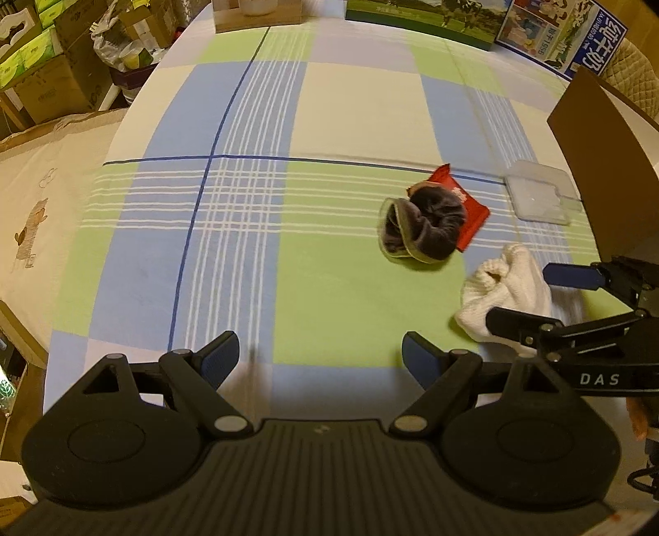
Prompt: If I'm looking through this camera, how far away is the point at (471, 248)? Report lengths in millimeters. Roughly is fine. Leave out the unit.
Response: 235

Prompt: What's the depth to the point at (543, 81)? Report lengths in millimeters. Roughly is fine. Leave out the unit.
Response: 395

Prompt: From where this photo was taken, how far away is the point at (559, 389)? Report lengths in millimeters. Roughly is fine. Leave out the unit.
Response: 63

Prompt: Which is closer to where the photo was taken from, the point at (508, 267) or the point at (199, 203)?
Response: point at (508, 267)

